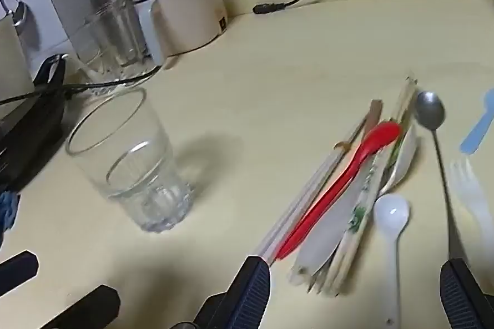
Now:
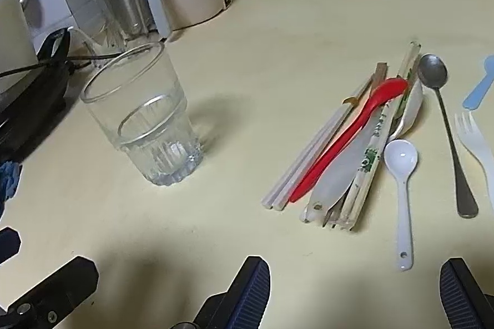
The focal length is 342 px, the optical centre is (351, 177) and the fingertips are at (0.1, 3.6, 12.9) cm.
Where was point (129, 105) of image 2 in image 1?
[115, 152]
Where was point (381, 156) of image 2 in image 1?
[369, 213]
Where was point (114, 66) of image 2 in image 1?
[99, 109]
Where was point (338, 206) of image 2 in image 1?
[325, 267]
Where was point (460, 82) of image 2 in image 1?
[458, 122]
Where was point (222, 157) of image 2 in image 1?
[212, 204]
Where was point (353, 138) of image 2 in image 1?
[342, 192]
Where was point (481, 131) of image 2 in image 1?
[478, 180]
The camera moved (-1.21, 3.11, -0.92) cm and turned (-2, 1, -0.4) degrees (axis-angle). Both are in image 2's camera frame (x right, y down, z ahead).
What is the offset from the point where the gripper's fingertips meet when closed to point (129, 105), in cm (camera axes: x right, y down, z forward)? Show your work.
In image 1: (115, 152)
Lens distortion: too large to triangulate
Depth by eye: about 20.6 cm
Right of the camera: about -16.0 cm
Down from the camera: about -5.2 cm
From the fingertips = (right, down, depth) - fingertips = (-16.0, -5.2, 20.6) - (0.1, 3.6, 12.9) = (-16.1, -8.8, 7.7) cm
Between the fingers? no
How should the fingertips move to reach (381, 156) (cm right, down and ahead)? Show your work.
In image 1: (369, 213)
Lens distortion: small
With the camera's turn undone = (369, 213) rotated by (2, -1, 0.4) degrees = (363, 201)
Parallax in y = 201 - 156 = 45 px
Pixels from centre = 201 - 177 = 24 px
Depth = (focal length * move down - pixels from centre * move ahead) / parallax = (342 * 3.11 - 24 * (-0.92)) / 45 = (1063.62 - (-22.08)) / 45 = 1085.7 / 45 = 24.1 cm
Right of the camera = (x - centre x) * depth / focal length = (381 - 351) * 24.1 / 342 = 2.1 cm
Down from the camera = (y - centre y) * depth / focal length = (156 - 177) * 24.1 / 342 = -1.5 cm
From the fingertips = (right, down, depth) - fingertips = (2.1, -1.5, 24.1) - (0.1, 3.6, 12.9) = (2.0, -5.1, 11.2) cm
Between the fingers? no
